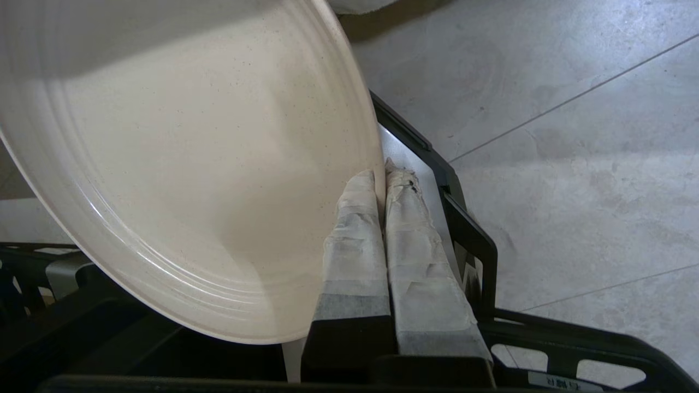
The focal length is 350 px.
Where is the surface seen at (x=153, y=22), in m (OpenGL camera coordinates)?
(-0.087, 0.076, -0.151)

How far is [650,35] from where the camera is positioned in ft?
1.587

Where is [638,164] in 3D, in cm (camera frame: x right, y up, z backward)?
(44.3, 5.3, -53.6)

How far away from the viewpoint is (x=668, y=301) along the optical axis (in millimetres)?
585

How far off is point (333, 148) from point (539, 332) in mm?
169

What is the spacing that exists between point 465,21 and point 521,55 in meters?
0.105

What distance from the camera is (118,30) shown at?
0.157 meters

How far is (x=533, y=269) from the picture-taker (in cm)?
65.4

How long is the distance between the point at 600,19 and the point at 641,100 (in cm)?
13.2

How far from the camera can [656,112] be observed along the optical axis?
0.508m

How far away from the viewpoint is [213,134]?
0.576 ft

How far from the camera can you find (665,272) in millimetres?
571

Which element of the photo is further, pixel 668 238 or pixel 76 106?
pixel 668 238

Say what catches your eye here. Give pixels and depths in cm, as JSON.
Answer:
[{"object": "floor", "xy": [573, 136], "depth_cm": 55.8}]

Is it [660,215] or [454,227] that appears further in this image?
[660,215]

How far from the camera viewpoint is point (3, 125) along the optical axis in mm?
166

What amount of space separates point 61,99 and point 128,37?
5.5cm

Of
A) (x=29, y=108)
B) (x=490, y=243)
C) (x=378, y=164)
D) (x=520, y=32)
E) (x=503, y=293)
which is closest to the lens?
(x=378, y=164)
